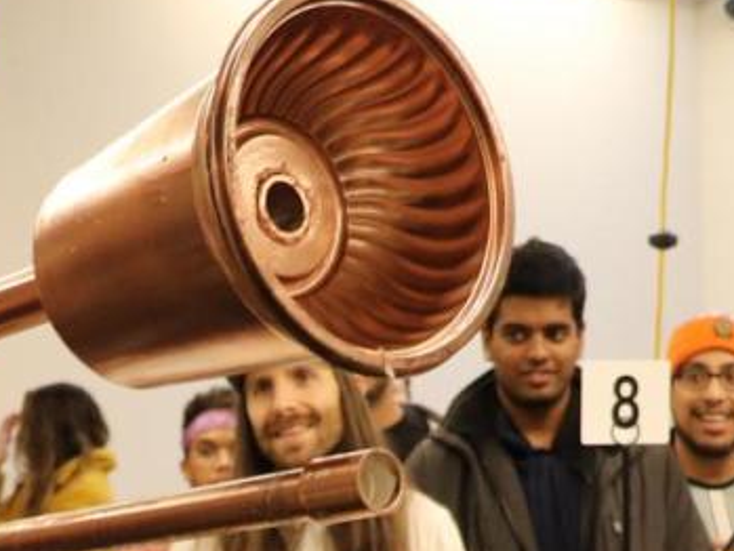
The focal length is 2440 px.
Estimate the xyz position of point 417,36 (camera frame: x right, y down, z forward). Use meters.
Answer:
(0.02, -0.10, 1.02)

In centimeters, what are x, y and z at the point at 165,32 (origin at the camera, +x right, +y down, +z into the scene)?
(-63, -76, 762)

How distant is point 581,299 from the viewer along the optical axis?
13.6 ft

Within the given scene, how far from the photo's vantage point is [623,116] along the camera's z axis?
30.2 ft

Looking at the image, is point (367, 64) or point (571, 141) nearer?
point (367, 64)

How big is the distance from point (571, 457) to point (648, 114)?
17.4 feet

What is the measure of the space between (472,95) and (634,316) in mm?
8261

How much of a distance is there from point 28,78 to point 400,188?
634cm

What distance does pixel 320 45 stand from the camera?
1001 mm

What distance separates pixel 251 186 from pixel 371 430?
2.91 metres

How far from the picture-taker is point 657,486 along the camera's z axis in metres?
4.11

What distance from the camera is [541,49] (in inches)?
348

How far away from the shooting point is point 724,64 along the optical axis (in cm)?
952

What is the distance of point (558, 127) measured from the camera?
8.90 metres

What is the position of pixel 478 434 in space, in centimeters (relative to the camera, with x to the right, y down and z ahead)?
(19, 27, 414)

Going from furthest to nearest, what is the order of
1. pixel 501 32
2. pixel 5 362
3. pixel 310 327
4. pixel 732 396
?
pixel 501 32, pixel 5 362, pixel 732 396, pixel 310 327

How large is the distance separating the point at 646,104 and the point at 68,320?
27.8 feet

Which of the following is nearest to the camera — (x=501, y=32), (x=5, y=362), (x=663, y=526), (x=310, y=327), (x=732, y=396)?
(x=310, y=327)

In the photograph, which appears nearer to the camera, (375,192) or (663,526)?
(375,192)

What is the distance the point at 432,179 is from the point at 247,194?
4.6 inches

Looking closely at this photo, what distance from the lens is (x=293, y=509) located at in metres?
0.90

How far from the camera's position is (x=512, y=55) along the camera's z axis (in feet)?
28.5

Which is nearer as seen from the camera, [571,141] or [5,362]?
[5,362]
